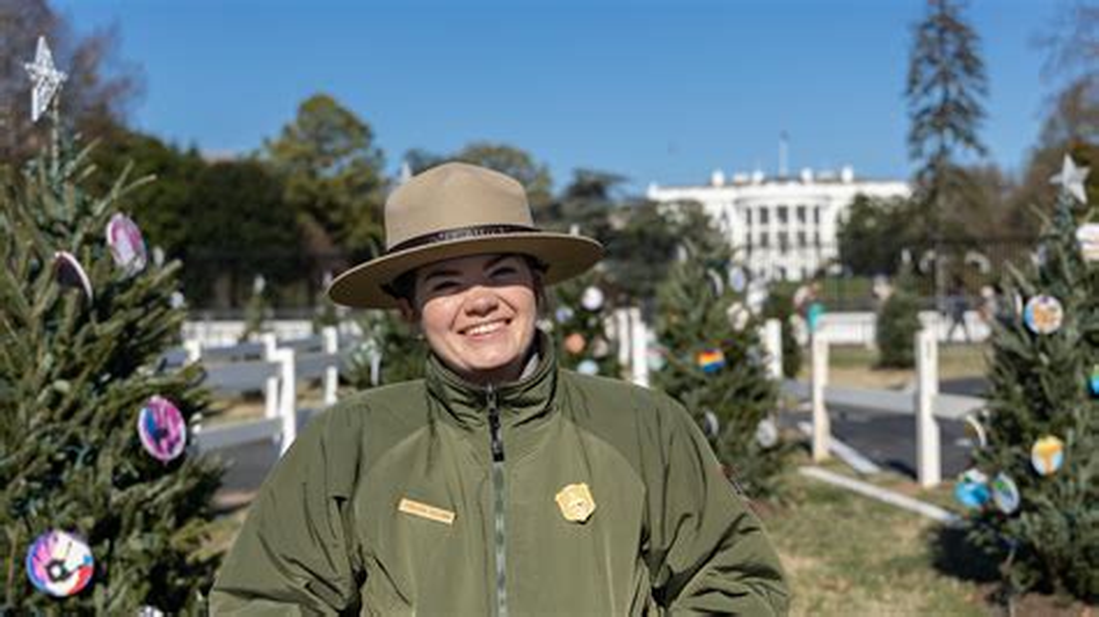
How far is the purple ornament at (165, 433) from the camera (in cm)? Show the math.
Endpoints: (162, 396), (163, 463)
Real size ≈ 26.3 cm
Size in the image = sqrt((163 - 162)^2 + (463 - 396)^2) = 67 px
Focal length ≈ 1140 px
Distance from the camera = focal length * real size / size in the image = 1140 * 26.3 / 67 = 447.5 cm
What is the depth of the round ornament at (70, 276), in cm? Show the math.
Endpoints: (56, 251), (90, 302)
Real size ≈ 23.6 cm
Size in the image = sqrt((90 - 56)^2 + (302 - 251)^2) = 61 px
Distance from the camera = focal length * real size / size in the image = 1140 * 23.6 / 61 = 441.0 cm
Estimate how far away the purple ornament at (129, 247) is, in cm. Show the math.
Endpoints: (113, 214), (139, 272)
Real size ≈ 25.2 cm
Size in the image = sqrt((139 - 113)^2 + (272 - 214)^2) = 64 px
Distance from the camera = focal length * real size / size in the image = 1140 * 25.2 / 64 = 448.9 cm
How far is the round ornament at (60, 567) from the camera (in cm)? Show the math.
Endpoints: (25, 563), (94, 563)
Real size ≈ 24.5 cm
Size in the image = 94 - 25 = 69 px
Distance from the camera = focal length * real size / size in the image = 1140 * 24.5 / 69 = 404.8 cm
